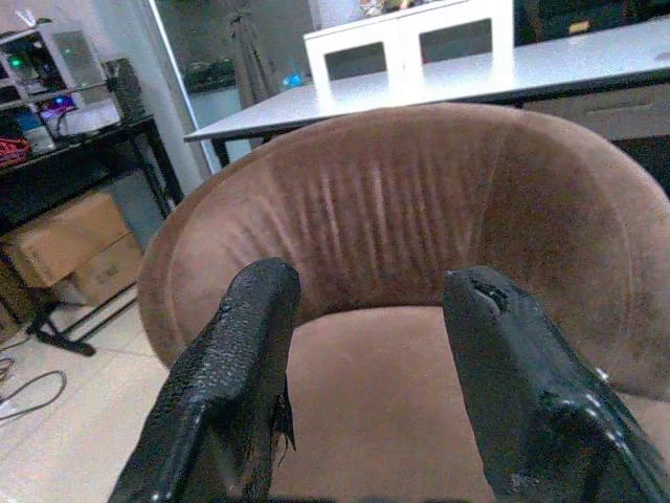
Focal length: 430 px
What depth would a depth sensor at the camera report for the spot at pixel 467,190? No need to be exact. Depth: 75 centimeters.
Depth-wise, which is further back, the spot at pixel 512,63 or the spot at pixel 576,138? the spot at pixel 512,63
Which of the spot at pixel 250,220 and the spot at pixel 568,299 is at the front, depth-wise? It's the spot at pixel 568,299.
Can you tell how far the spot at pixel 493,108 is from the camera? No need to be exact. Around 78 centimeters.
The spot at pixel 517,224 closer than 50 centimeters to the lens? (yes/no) No
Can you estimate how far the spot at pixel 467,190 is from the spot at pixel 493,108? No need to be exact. Straight line: 17 centimeters.
